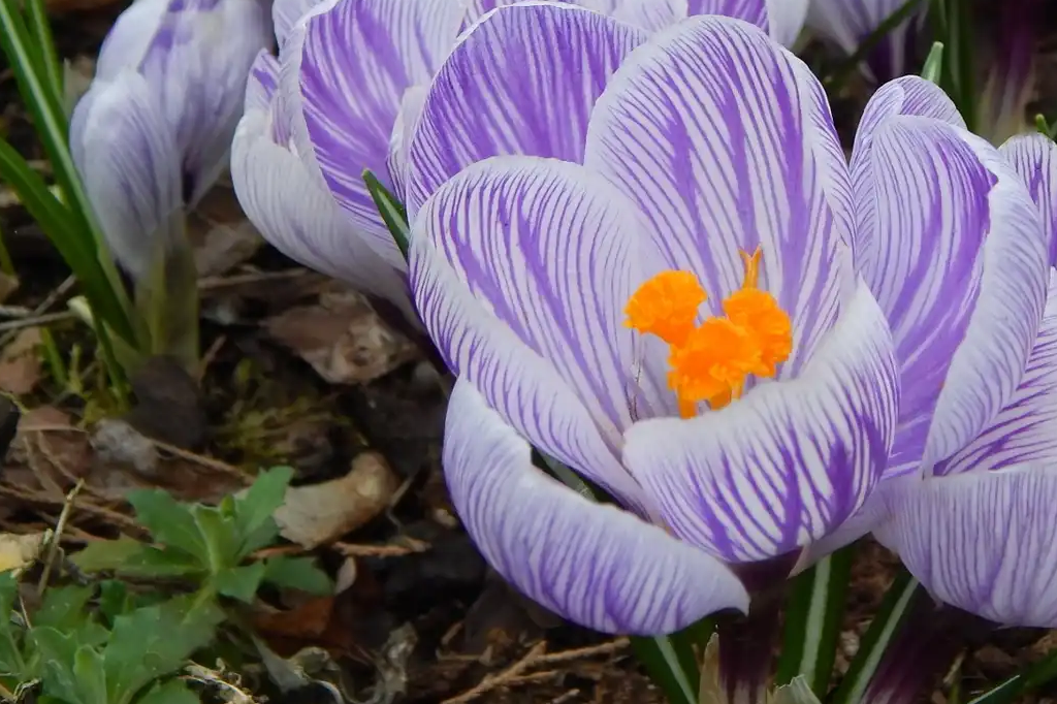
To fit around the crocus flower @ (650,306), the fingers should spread 5.6 centimeters.
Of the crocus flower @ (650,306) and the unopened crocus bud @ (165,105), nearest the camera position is the crocus flower.
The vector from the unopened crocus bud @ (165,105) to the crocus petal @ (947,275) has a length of 14.4 centimeters.
